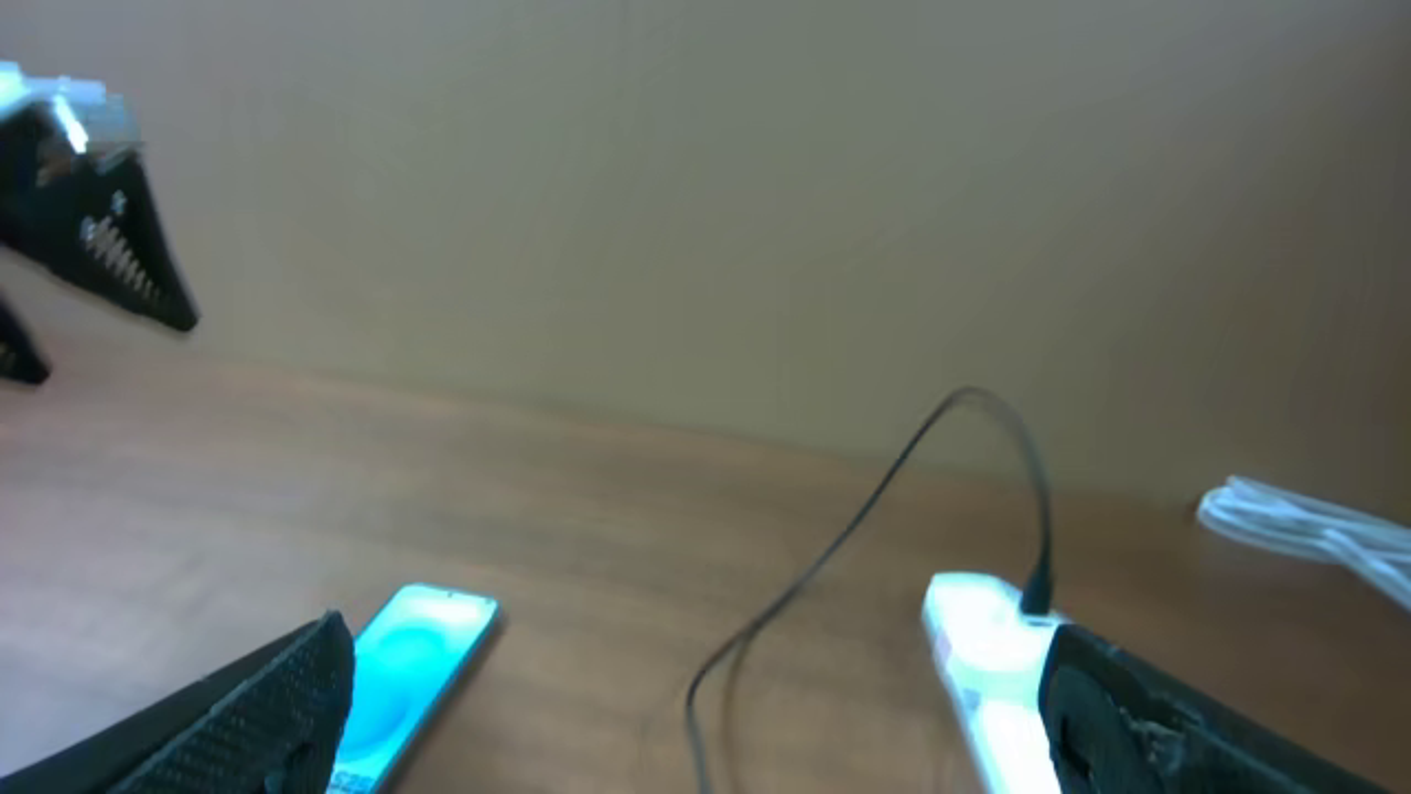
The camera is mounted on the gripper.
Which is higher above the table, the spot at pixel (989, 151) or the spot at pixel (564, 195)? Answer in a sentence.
Of the spot at pixel (989, 151) and the spot at pixel (564, 195), the spot at pixel (989, 151) is higher.
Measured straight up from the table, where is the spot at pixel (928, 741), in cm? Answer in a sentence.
Relative to the table, the height of the spot at pixel (928, 741) is 0.0 cm.
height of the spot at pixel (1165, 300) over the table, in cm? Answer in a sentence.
The spot at pixel (1165, 300) is 17.6 cm above the table.
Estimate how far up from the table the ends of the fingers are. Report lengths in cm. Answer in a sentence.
The fingertips are 24.4 cm off the table.
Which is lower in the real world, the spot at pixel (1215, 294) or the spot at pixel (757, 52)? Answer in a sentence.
The one that's lower is the spot at pixel (1215, 294).
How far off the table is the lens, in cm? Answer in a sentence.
The lens's height over the table is 31.4 cm.
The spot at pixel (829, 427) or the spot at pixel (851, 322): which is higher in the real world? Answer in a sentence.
The one that's higher is the spot at pixel (851, 322).
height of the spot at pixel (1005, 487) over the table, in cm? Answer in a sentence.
Relative to the table, the height of the spot at pixel (1005, 487) is 0.0 cm.
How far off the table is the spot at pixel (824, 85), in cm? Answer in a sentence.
The spot at pixel (824, 85) is 31.4 cm above the table.
